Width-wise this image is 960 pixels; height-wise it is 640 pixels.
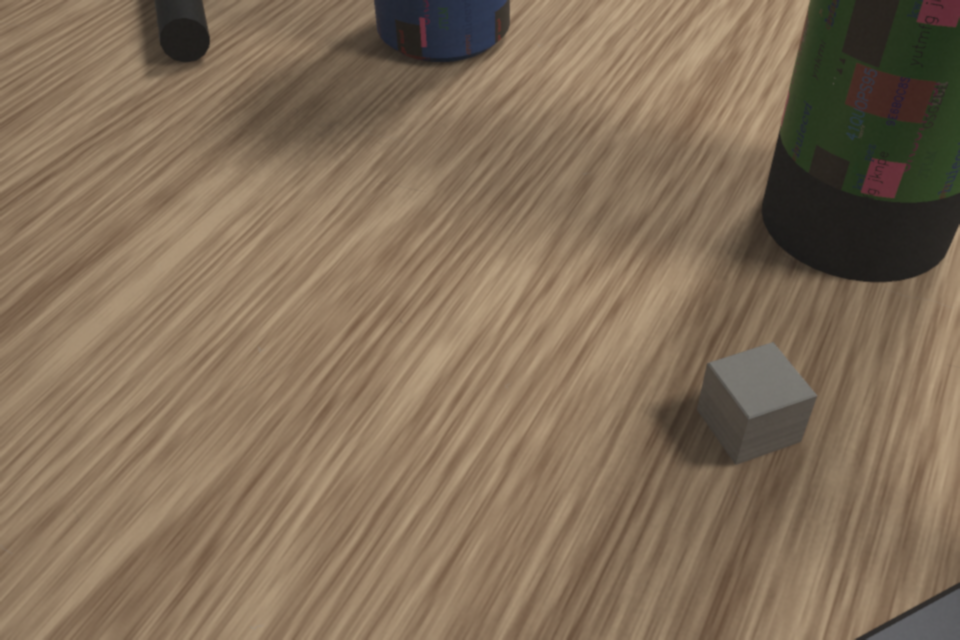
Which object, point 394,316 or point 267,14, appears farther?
point 267,14

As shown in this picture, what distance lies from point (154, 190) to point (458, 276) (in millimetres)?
148

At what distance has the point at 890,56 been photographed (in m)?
0.314

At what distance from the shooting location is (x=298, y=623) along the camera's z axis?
28.5 cm

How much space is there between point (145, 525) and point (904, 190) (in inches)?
11.17

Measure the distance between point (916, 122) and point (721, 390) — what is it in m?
0.113

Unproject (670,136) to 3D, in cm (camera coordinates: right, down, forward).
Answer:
(8.8, -8.5, 44.9)

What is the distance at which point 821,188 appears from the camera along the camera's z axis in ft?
1.184

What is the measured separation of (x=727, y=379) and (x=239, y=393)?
0.170 m

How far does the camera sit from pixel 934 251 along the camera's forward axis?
1.225ft

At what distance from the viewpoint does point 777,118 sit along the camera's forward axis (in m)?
0.457

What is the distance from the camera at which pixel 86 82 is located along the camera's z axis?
493 mm

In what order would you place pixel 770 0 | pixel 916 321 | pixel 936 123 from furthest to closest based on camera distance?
pixel 770 0, pixel 916 321, pixel 936 123

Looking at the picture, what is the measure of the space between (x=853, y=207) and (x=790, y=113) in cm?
4.3

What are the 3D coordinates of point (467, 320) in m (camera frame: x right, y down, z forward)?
(-0.005, 0.000, 0.369)

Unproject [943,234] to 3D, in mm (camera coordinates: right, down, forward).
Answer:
(176, -32, 368)

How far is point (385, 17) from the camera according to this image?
0.489 metres

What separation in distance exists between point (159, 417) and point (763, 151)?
0.283m

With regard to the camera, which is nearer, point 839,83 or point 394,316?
point 839,83

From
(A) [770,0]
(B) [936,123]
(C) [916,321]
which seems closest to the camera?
(B) [936,123]

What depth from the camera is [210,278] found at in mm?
389

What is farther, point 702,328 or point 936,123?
point 702,328

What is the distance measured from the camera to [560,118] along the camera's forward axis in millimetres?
461
